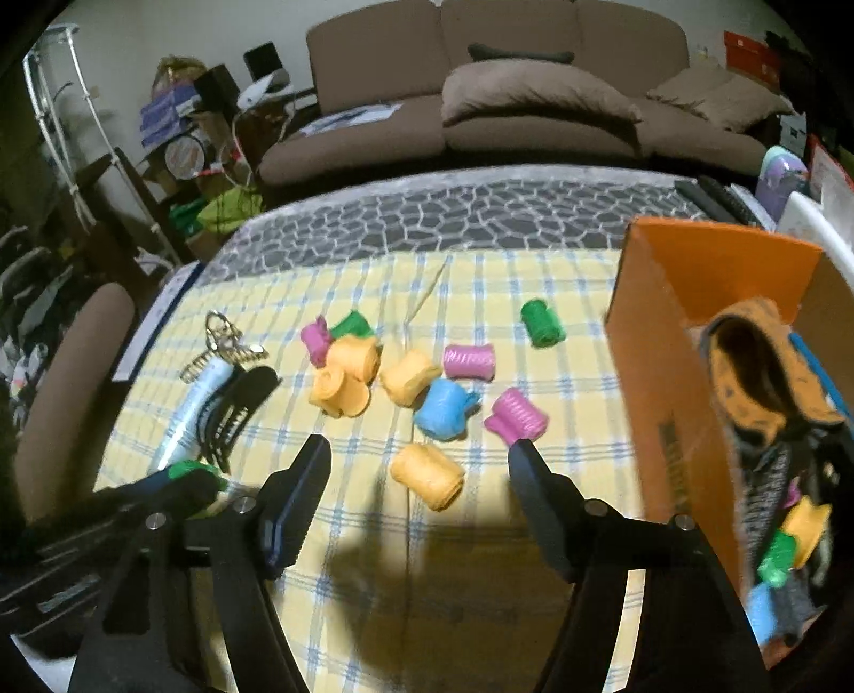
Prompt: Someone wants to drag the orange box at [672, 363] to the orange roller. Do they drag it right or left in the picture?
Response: left

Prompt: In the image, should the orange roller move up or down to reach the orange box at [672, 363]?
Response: up

